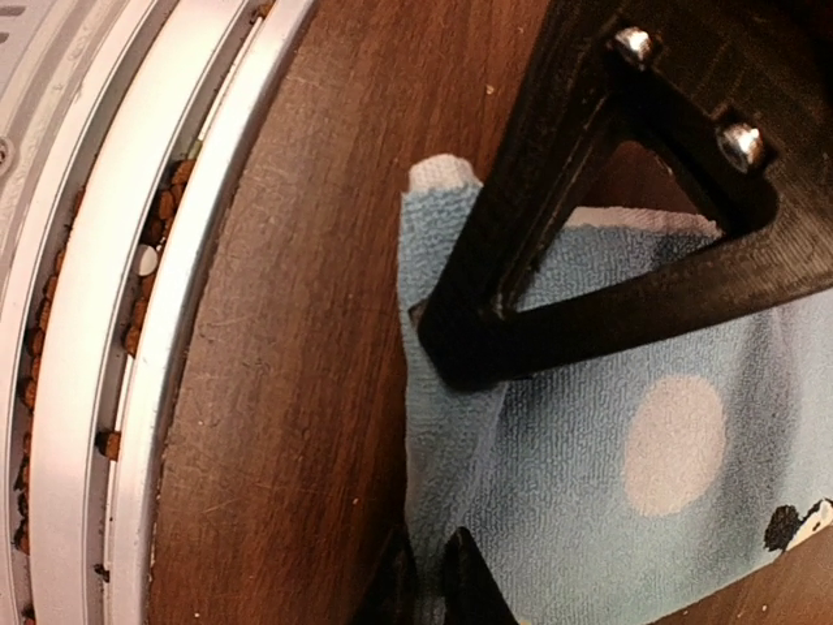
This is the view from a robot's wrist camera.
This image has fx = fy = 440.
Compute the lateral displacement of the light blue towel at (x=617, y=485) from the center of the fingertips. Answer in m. 0.054 to the right
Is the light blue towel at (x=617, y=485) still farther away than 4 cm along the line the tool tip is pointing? No
